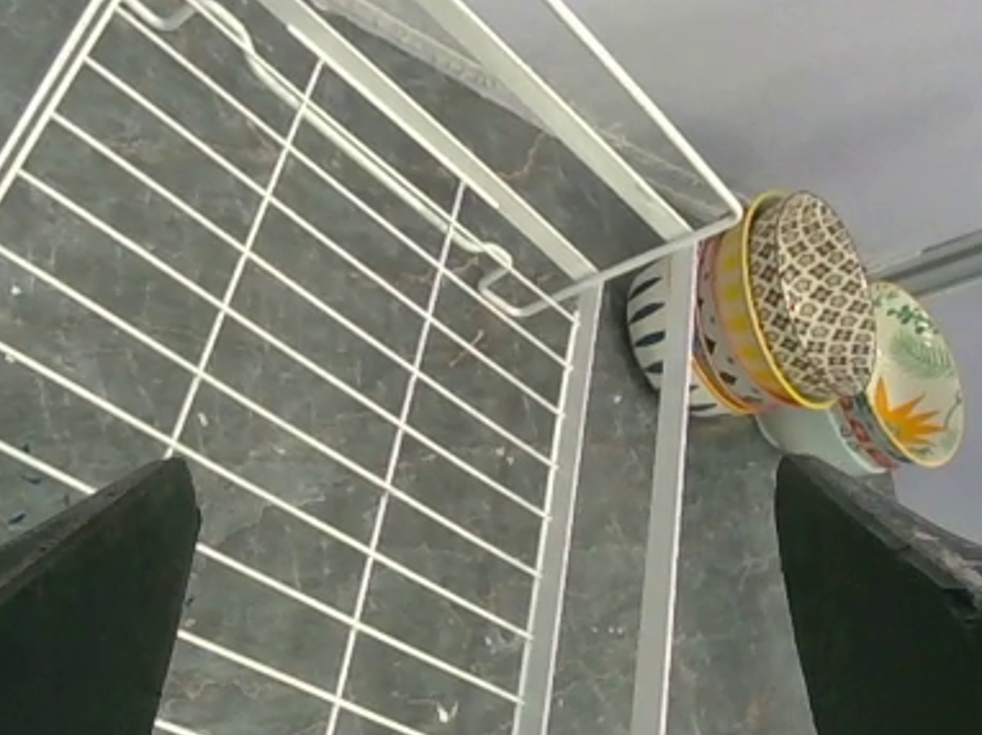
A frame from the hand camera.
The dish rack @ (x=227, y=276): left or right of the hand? Left, no doubt.
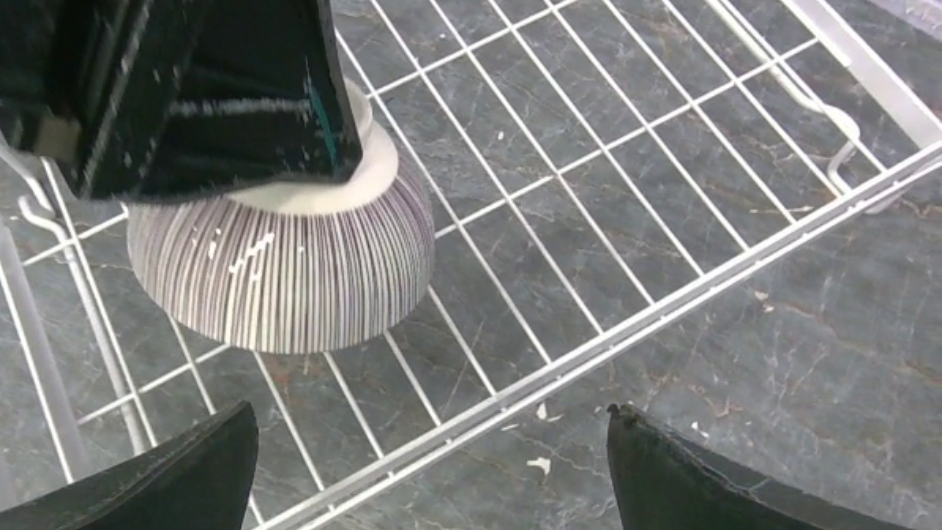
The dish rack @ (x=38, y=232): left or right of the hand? Left, no doubt.
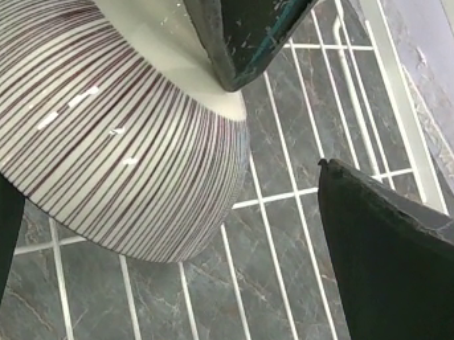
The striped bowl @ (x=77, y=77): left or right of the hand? Left, no doubt.
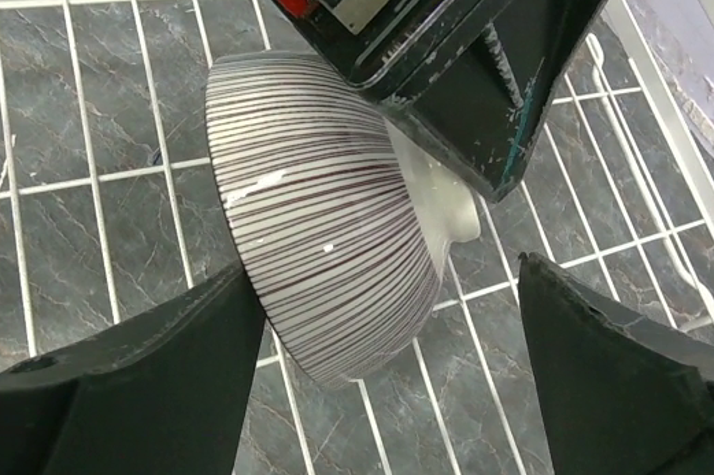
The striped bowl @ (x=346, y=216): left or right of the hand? Left, no doubt.
